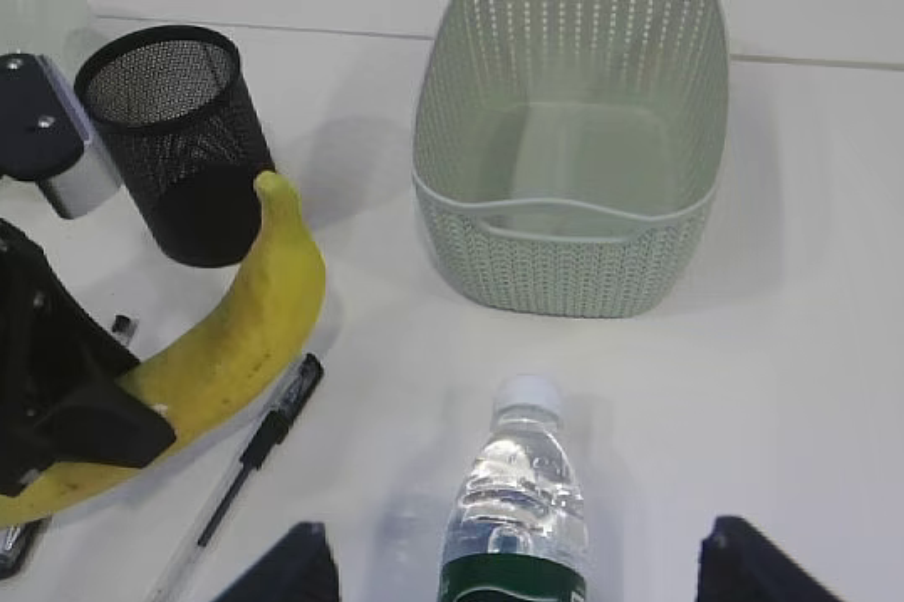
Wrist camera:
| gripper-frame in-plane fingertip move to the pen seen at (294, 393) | 10.6 cm left and 11.1 cm down |
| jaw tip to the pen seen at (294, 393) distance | 32.0 cm |
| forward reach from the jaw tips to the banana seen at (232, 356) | 21.7 cm |
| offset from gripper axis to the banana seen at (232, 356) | 11.2 cm left and 6.2 cm down |
